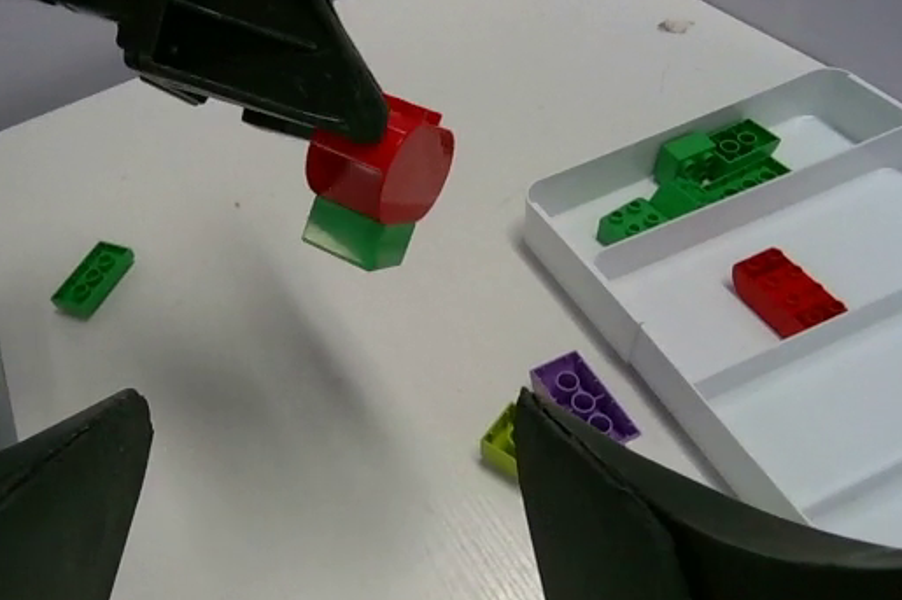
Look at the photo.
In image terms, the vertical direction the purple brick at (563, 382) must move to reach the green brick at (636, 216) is up.
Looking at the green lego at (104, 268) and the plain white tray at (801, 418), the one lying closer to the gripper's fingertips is the plain white tray.
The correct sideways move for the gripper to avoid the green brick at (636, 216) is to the left.
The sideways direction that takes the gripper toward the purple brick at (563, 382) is right.
